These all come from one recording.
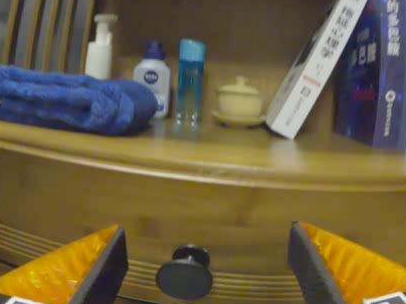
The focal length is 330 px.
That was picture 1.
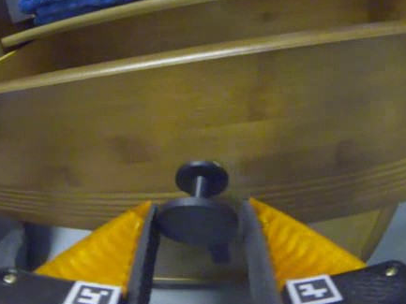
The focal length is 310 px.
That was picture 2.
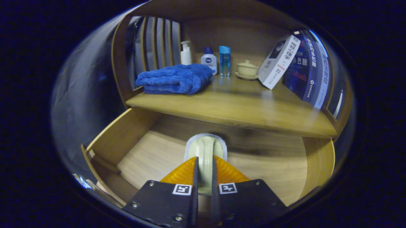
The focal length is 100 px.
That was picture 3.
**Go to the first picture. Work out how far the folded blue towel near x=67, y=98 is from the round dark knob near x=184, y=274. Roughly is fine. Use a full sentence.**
A straight line from the folded blue towel near x=67, y=98 to the round dark knob near x=184, y=274 would be 214 mm long.

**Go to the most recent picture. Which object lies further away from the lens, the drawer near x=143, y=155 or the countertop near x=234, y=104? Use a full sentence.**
Ranking the drawer near x=143, y=155 and the countertop near x=234, y=104 by depth, the farther comes out as the drawer.

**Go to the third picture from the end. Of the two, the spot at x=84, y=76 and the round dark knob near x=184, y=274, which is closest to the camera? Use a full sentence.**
Checking the spot at x=84, y=76 against the round dark knob near x=184, y=274, the one with less depth is the round dark knob near x=184, y=274.

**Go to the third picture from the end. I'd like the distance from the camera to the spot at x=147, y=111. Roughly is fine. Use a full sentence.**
The estimated depth of the spot at x=147, y=111 from the camera is 373 mm.

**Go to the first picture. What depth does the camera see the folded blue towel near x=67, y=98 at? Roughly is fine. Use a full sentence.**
The z-distance from the camera to the folded blue towel near x=67, y=98 is 299 mm.

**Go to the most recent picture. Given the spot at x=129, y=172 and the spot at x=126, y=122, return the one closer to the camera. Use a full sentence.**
The nearer to the camera, of the spot at x=129, y=172 and the spot at x=126, y=122, is the spot at x=129, y=172.

